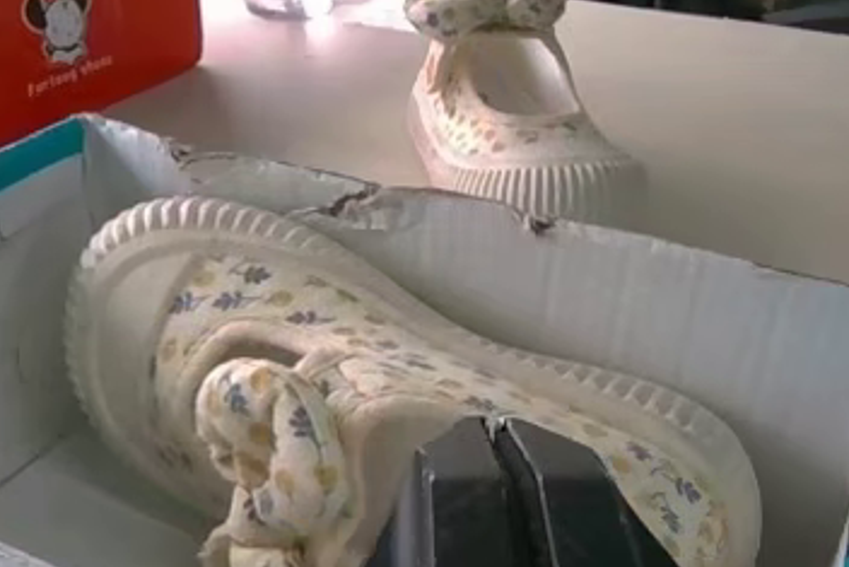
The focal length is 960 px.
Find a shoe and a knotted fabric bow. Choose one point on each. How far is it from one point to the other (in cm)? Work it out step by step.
Shoe: pixel (502, 131), depth ≈ 36.5 cm
Knotted fabric bow: pixel (449, 3), depth ≈ 36.6 cm
Offset across the image ≈ 5.4 cm
Depth offset = 36.6 - 36.5 = 0.1 cm
Distance = √(offset across the image² + depth offset²) = √(5.4² + 0.1²) = 5.4 cm
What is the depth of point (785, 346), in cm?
20.0
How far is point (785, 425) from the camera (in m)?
0.207
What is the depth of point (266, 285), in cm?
21.3
